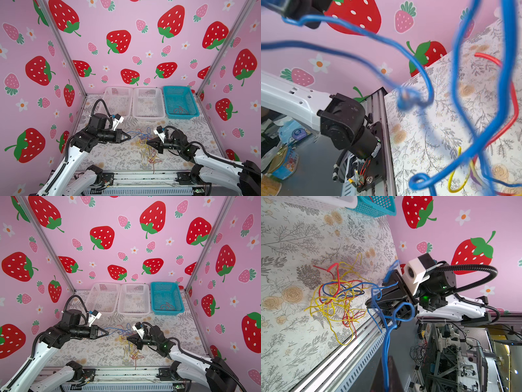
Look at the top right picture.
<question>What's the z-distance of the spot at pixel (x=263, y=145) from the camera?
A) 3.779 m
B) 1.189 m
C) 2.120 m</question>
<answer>B</answer>
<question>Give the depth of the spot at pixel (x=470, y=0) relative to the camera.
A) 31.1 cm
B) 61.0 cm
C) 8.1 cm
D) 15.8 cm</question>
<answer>B</answer>
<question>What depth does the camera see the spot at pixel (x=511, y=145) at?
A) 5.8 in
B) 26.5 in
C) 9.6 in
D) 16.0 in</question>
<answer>C</answer>
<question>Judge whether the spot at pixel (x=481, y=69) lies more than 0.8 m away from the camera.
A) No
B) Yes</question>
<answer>A</answer>
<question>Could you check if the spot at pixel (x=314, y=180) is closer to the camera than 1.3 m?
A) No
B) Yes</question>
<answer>B</answer>
